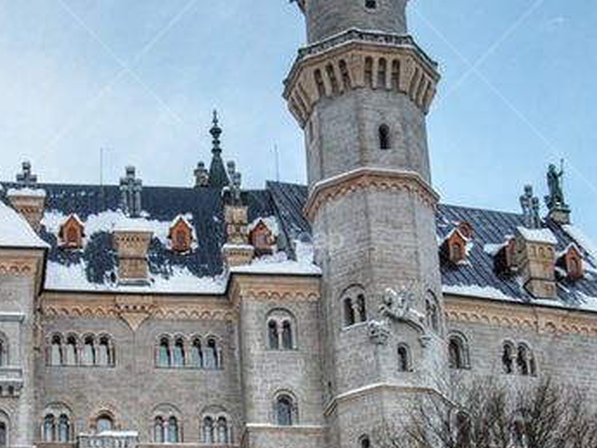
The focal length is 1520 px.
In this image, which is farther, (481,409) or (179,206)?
(179,206)

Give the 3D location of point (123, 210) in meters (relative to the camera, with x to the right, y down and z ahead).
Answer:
(-7.94, -0.63, 68.79)

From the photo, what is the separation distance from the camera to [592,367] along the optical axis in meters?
67.8

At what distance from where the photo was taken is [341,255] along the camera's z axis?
203 feet

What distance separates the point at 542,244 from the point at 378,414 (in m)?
15.7

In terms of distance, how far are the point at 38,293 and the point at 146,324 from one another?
15.3 ft

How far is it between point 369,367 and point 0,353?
1440 cm

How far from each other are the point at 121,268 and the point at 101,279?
99 centimetres

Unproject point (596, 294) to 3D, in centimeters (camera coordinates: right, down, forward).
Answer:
(1384, 331, 7074)

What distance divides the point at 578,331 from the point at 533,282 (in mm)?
2970

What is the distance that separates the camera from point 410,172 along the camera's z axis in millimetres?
62819

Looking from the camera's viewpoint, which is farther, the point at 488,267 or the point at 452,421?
the point at 488,267

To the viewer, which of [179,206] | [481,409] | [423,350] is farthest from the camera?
[179,206]

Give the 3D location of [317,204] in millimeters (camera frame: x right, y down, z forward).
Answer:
(799, -795, 63973)

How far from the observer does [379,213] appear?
202 feet

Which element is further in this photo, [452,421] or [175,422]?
[175,422]

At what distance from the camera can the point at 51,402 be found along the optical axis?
61.3 m

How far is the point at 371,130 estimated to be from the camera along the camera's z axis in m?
63.2

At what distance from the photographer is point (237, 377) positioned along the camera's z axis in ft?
206

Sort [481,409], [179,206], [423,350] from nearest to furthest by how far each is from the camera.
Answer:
1. [481,409]
2. [423,350]
3. [179,206]

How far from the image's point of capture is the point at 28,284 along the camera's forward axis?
60.3 m

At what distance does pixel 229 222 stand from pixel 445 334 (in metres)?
10.4

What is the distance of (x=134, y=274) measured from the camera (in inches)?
2528
